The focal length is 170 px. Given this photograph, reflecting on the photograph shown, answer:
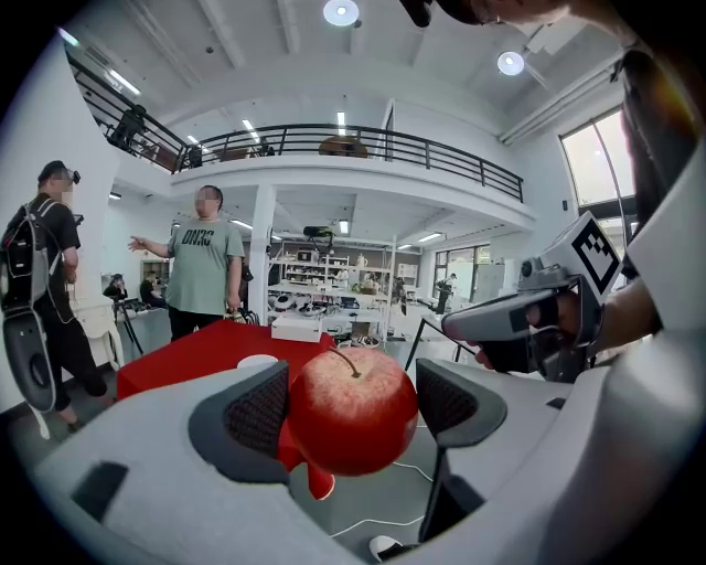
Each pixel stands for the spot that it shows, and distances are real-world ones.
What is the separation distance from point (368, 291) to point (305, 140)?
2.947m

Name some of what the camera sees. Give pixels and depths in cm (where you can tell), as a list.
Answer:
- black backpack (19, 265)
- green shirt (203, 269): 99.2 cm
- apple (350, 407)

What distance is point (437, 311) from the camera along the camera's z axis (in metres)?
4.704

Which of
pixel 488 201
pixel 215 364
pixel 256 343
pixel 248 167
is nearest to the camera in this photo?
pixel 215 364

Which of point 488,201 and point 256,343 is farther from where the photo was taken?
point 488,201

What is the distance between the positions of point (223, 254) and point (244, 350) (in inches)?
33.01

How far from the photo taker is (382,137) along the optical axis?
100.82 inches

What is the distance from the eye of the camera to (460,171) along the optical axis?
8.516 feet

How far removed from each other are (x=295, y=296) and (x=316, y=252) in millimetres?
931

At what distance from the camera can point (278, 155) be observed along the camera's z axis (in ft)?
7.826

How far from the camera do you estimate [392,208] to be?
3579 mm

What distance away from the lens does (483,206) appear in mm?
2437

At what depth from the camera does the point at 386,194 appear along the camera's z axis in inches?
96.89

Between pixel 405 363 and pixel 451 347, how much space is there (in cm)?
125.1

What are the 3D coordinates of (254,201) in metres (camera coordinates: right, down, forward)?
(-2.381, -1.914, 3.451)

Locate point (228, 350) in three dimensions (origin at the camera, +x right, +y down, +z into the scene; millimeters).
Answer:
(-535, 300, 591)

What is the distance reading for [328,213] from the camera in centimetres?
433.8

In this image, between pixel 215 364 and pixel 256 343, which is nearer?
pixel 215 364
